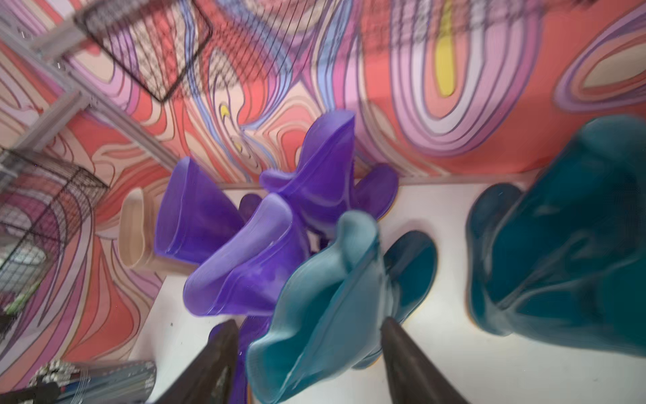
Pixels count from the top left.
distance camera point (282, 214)
(in cm)
Close to 25.4 centimeters.

Tell me the distance from the camera to point (163, 278). (in cm)
That's 71.7 centimeters.

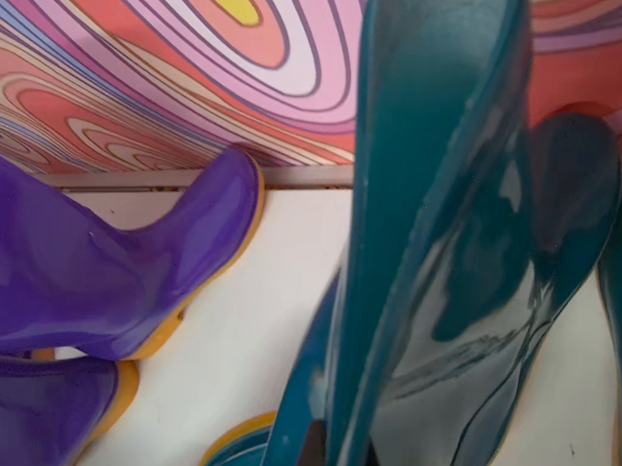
distance camera point (276, 83)
(in cm)
Close to 34.7 centimeters.

Tell me the distance from the camera to point (212, 49). (in cm)
That's 32.5 centimeters.

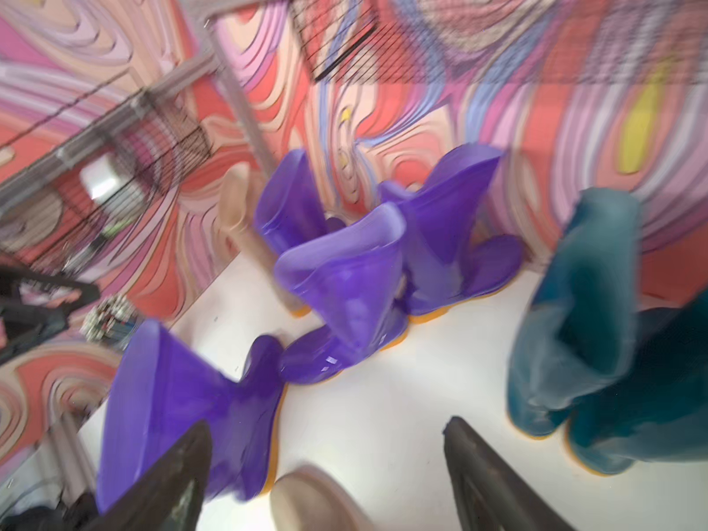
distance camera point (413, 146)
(in cm)
Close to 57.6 centimeters.

Tell me the distance from the camera to point (325, 336). (in cm)
That's 50.9 centimeters.

